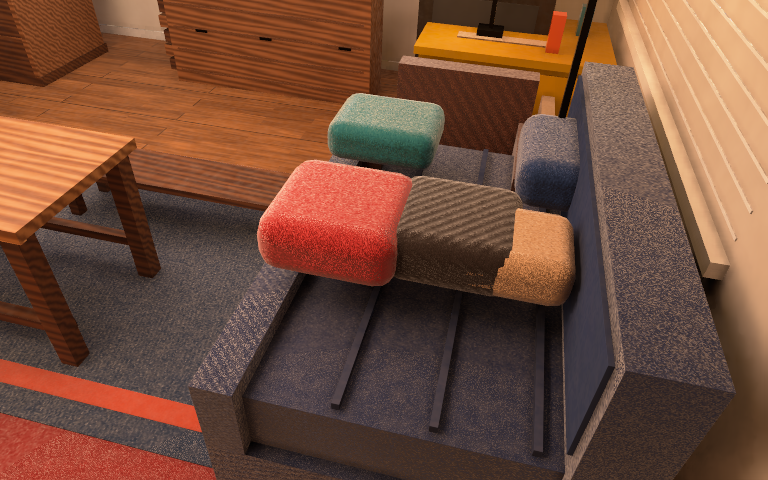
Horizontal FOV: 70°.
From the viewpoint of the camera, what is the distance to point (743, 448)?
1.380m

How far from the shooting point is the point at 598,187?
1.771 metres

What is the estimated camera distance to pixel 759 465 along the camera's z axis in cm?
130.0

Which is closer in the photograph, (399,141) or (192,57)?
(399,141)

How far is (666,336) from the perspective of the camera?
4.090 feet

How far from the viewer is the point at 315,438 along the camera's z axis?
1732 millimetres

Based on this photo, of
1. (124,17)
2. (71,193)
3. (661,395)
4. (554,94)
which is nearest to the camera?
(661,395)

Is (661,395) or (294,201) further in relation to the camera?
(294,201)

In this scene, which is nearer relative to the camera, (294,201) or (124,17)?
(294,201)

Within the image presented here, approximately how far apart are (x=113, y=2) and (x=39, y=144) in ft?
12.504

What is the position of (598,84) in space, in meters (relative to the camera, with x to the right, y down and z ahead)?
(0.927, -0.672, 2.366)

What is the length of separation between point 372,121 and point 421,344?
1012mm

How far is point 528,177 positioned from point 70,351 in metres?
2.010

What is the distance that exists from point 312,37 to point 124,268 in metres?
2.339

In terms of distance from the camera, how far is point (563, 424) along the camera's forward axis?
1652 mm

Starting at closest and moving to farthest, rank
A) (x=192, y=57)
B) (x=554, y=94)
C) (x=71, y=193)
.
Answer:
(x=71, y=193) < (x=554, y=94) < (x=192, y=57)

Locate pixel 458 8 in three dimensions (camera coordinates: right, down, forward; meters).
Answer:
(0.506, -1.573, 3.722)

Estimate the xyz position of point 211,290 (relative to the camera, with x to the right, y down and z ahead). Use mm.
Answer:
(-866, 254, 2750)

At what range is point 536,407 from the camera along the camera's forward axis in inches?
65.33

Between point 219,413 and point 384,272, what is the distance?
66.6cm

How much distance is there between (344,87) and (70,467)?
328.1cm

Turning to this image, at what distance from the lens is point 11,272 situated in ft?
9.169

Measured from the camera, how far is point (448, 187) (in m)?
1.964
